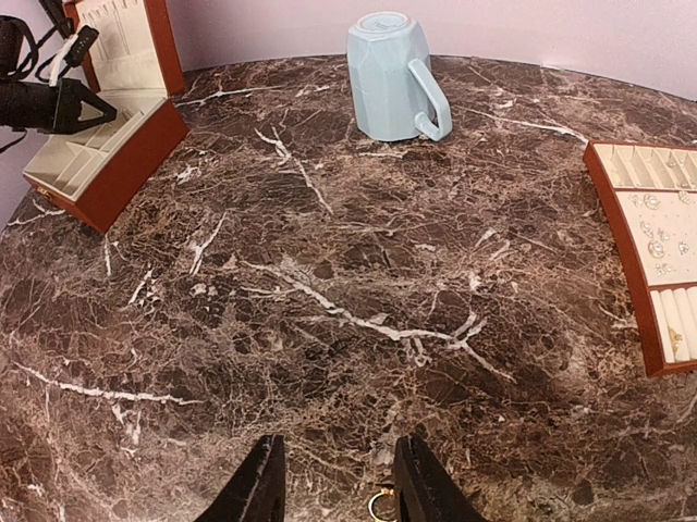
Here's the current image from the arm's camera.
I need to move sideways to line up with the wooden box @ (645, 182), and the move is 0.27 metres right.
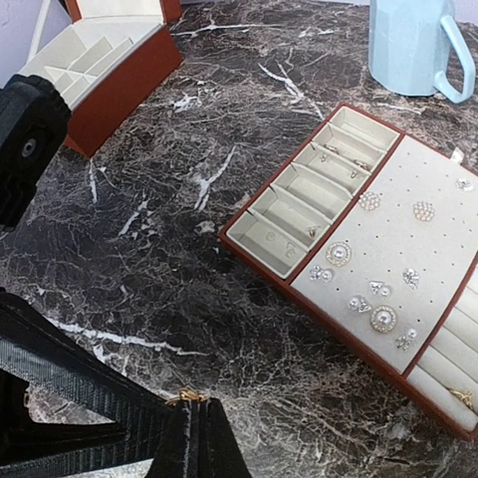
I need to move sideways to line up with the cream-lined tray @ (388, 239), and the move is 0.12 metres right.
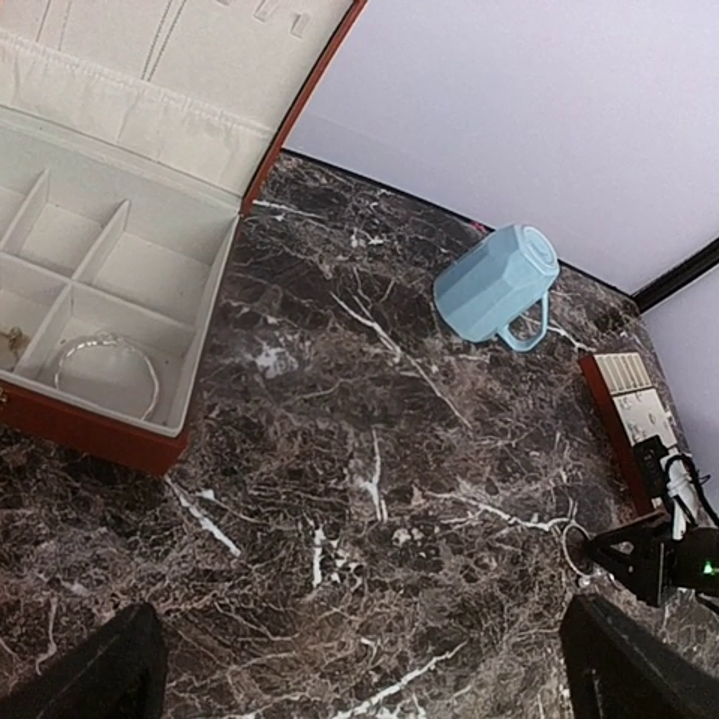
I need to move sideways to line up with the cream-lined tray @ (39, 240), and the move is 0.22 metres left.
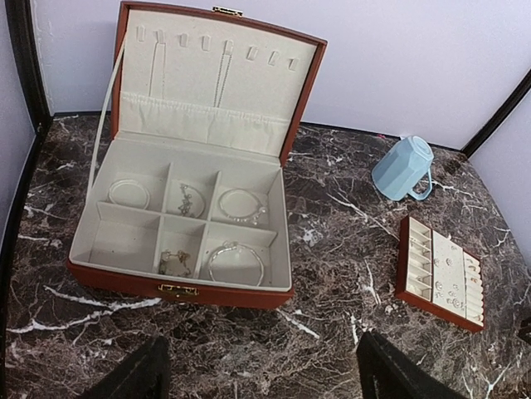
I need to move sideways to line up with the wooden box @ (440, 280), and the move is 0.29 metres right.
